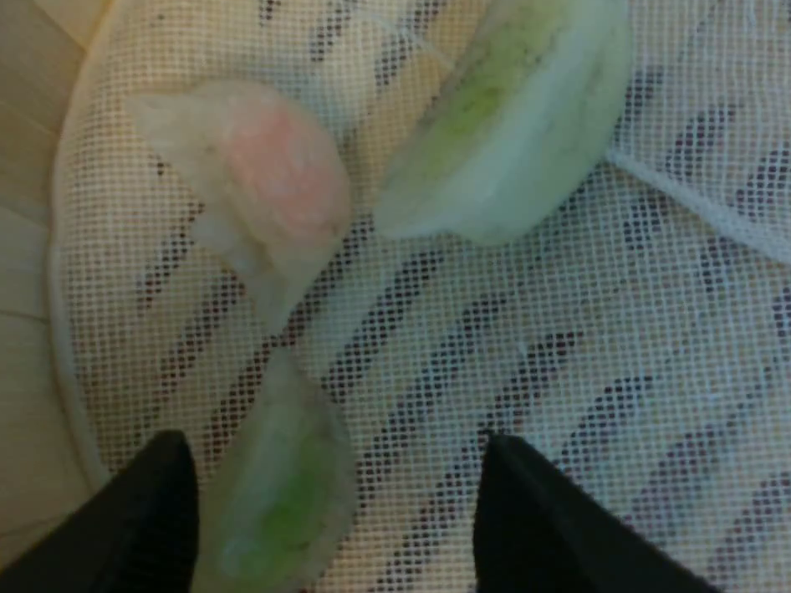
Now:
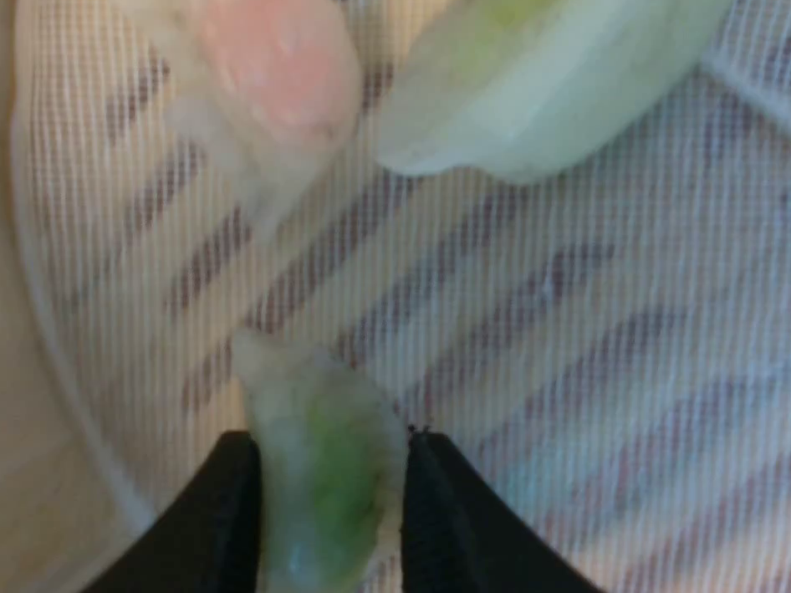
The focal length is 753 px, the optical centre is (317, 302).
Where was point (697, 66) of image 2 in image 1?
[604, 157]
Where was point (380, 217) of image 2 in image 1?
[375, 303]
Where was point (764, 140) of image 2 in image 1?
[667, 211]
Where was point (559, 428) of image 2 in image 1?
hidden
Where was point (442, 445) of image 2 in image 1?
on the gripper
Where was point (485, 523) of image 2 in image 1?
on the gripper
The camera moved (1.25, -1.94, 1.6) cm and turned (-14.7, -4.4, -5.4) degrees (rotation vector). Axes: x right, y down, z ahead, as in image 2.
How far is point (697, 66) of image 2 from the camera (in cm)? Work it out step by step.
Match in image 1: (604, 157)
Lens distortion: small
With the camera's turn undone = (604, 157) rotated by (14.7, 4.4, 5.4) degrees = (725, -33)
Disparity in y = -33 - 66 = -99 px
Pixels from centre = -33 - 302 = -335 px
Depth = (focal length * move down - pixels from centre * move ahead) / disparity = (753 * (-1.94) - (-335) * 1.6) / (-99) = (-1460.82 - (-536)) / (-99) = -924.82 / (-99) = 9.3 cm
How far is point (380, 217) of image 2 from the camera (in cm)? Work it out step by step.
Match in image 1: (375, 303)
Lens distortion: small
With the camera's turn undone = (375, 303) rotated by (14.7, 4.4, 5.4) degrees = (446, 113)
Disparity in y = 113 - 217 = -104 px
Pixels from centre = 113 - 302 = -189 px
Depth = (focal length * move down - pixels from centre * move ahead) / disparity = (753 * (-1.94) - (-189) * 1.6) / (-104) = (-1460.82 - (-302.4)) / (-104) = -1158.42 / (-104) = 11.1 cm
